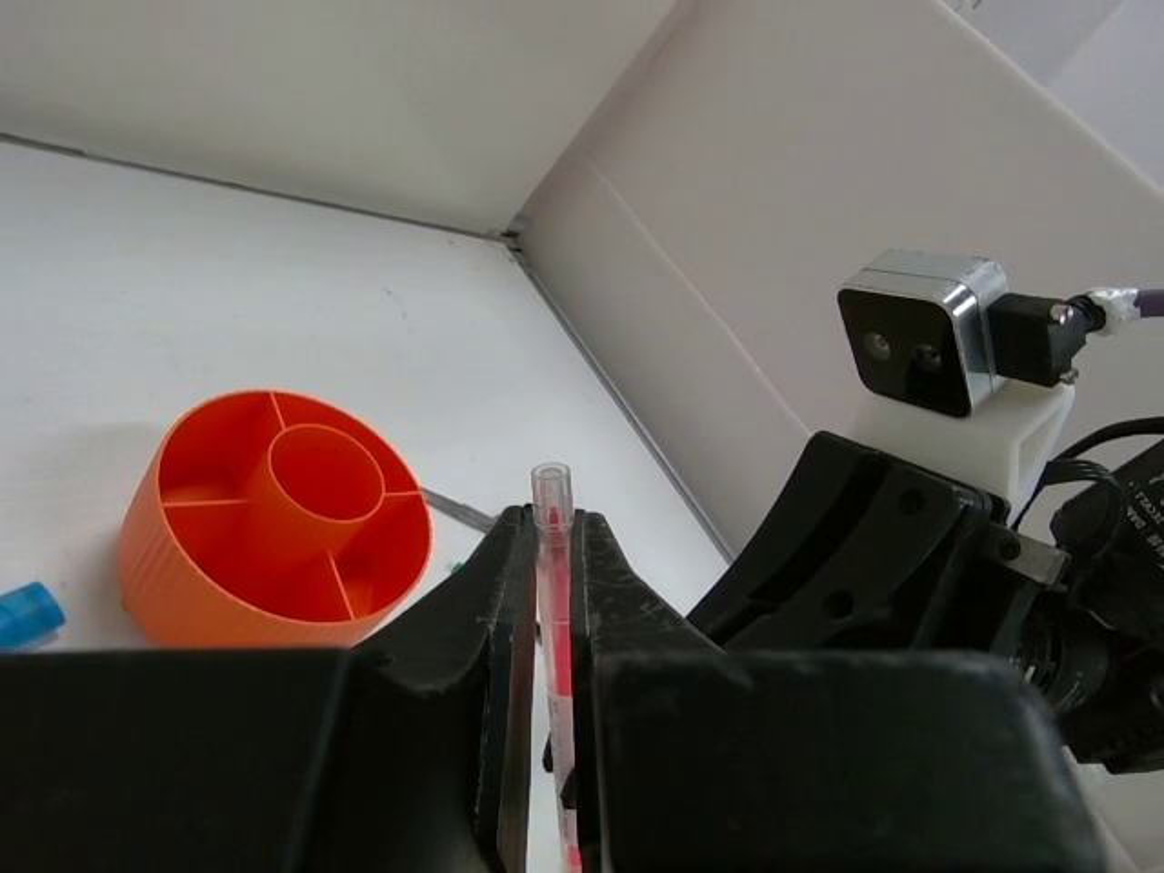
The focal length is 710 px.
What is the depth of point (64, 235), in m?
0.497
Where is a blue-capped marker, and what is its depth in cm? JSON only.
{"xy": [30, 610], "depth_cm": 33.0}
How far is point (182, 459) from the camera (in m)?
0.375
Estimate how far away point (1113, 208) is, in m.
0.639
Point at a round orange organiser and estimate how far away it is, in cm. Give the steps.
Location: (277, 528)
Endpoints: (126, 519), (430, 519)
Apparent span = 430 − 126 = 304 px
Physical span ≈ 15.2 cm
Distance = focal length × physical span ÷ apparent span = 710 × 15.2 ÷ 304 = 35.5 cm
